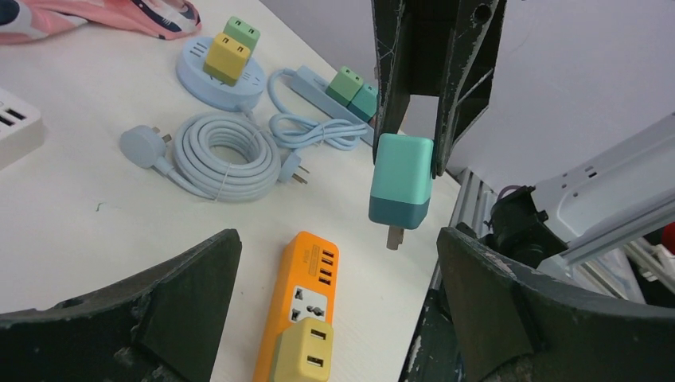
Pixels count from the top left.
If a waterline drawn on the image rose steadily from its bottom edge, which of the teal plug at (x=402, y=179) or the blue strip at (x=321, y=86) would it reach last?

the blue strip

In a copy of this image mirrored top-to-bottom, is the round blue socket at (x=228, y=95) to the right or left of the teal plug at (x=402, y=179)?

left

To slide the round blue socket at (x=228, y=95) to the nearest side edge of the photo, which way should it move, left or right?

left

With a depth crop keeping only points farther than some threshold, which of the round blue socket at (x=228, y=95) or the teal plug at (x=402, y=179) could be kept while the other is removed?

the round blue socket

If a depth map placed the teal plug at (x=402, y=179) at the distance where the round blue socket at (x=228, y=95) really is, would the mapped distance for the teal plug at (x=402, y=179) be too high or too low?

too high

